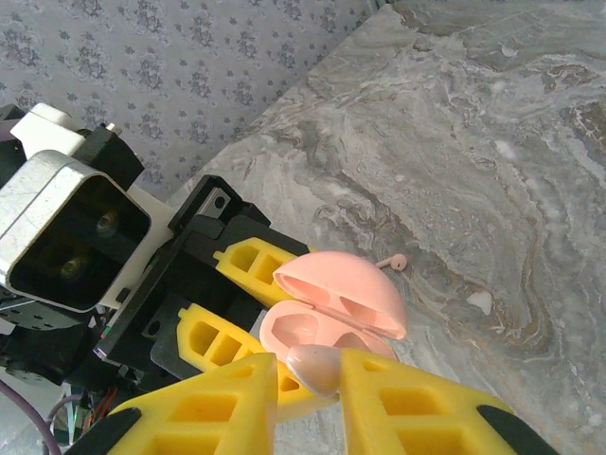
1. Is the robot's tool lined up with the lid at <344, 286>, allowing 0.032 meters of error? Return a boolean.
true
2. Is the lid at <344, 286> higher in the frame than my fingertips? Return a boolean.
True.
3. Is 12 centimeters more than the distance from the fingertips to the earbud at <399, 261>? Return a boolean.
false
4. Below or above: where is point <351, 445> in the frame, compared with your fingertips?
In the frame, point <351, 445> is below the fingertips.
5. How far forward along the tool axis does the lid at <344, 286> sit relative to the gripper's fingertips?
Something like 2.5 centimeters.
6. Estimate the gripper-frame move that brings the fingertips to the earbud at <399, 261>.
Shift 9.4 centimeters to the right, 11.5 centimeters down and 25.0 centimeters forward.
